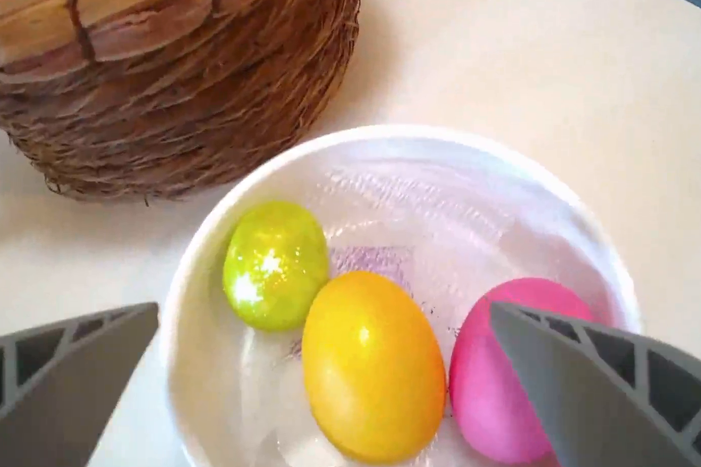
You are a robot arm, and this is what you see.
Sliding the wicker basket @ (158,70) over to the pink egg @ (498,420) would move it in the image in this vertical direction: down.
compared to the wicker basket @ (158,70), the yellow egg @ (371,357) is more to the right in this shot.
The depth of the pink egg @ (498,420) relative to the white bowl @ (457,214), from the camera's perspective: closer.
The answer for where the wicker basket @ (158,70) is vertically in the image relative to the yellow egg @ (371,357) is up.
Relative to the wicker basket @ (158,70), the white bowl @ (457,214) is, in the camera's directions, 11cm to the right, 5cm down and 2cm forward.
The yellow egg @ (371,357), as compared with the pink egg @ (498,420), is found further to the left in the image.
